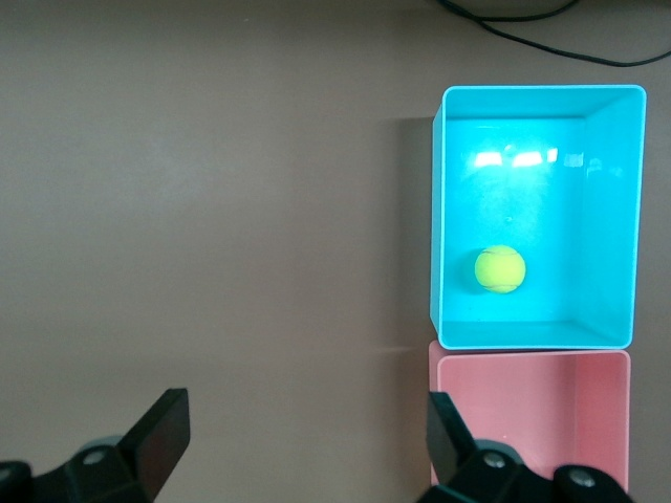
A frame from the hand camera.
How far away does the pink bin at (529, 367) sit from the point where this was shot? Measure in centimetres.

Approximately 60.2 centimetres

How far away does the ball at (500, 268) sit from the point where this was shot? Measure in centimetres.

Approximately 53.4 centimetres

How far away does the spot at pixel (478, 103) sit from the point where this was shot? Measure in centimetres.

Approximately 51.3 centimetres

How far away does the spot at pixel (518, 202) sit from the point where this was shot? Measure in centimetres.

Approximately 58.8 centimetres

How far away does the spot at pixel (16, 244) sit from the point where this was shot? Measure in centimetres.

Approximately 60.7 centimetres

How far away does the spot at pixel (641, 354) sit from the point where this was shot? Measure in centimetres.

Approximately 60.2 centimetres

